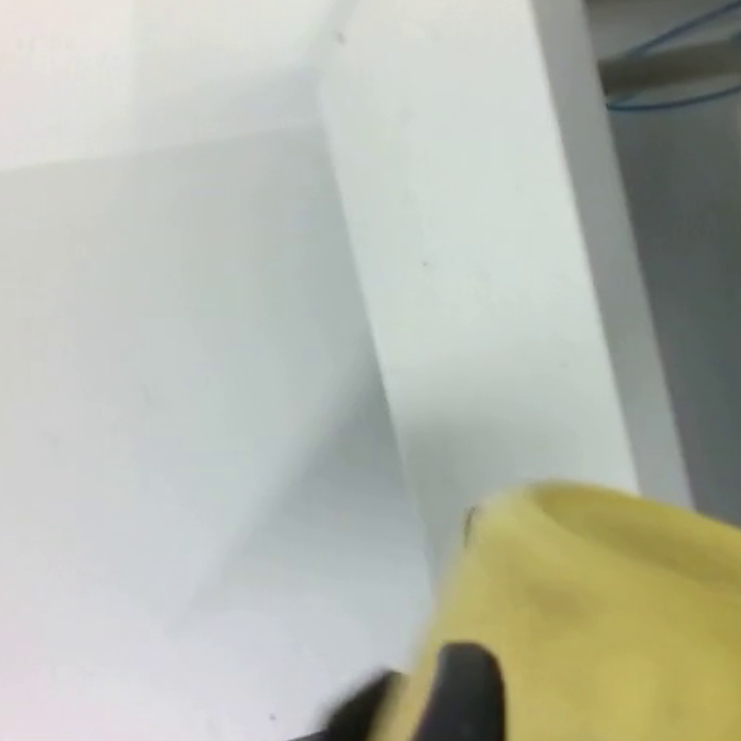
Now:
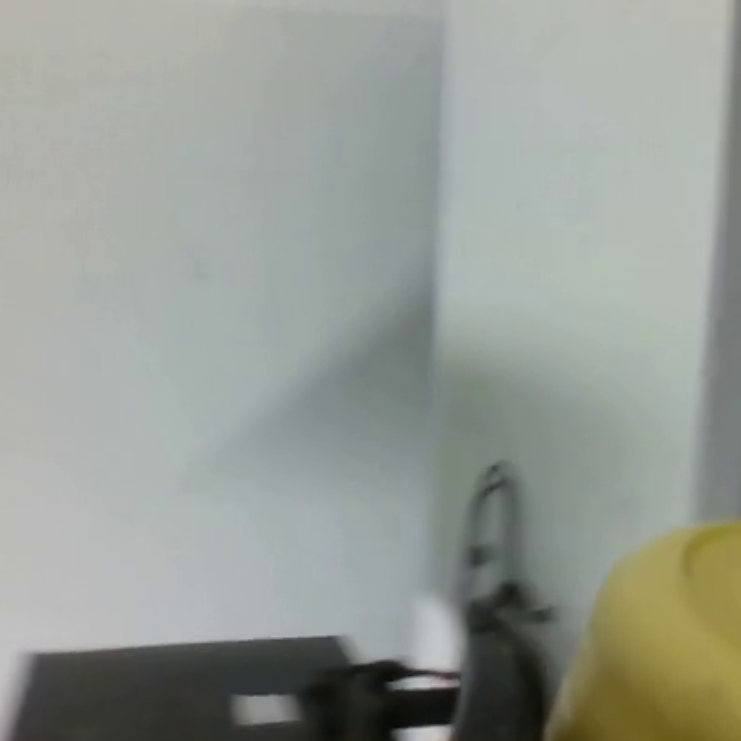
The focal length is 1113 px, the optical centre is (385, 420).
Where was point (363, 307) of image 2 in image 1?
[314, 403]
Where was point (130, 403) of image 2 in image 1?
[115, 549]
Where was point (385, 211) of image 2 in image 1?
[312, 309]
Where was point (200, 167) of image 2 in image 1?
[129, 312]
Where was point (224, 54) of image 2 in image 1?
[127, 204]
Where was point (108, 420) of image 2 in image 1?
[97, 570]
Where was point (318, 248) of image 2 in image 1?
[259, 359]
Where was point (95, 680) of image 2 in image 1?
out of view
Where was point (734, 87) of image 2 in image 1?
[566, 108]
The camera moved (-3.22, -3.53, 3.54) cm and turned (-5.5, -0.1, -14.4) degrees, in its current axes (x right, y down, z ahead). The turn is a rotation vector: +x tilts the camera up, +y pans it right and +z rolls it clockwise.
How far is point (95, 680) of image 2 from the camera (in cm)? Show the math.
Match in image 1: out of view, so can't triangulate
Depth by eye ~ 97.7 cm
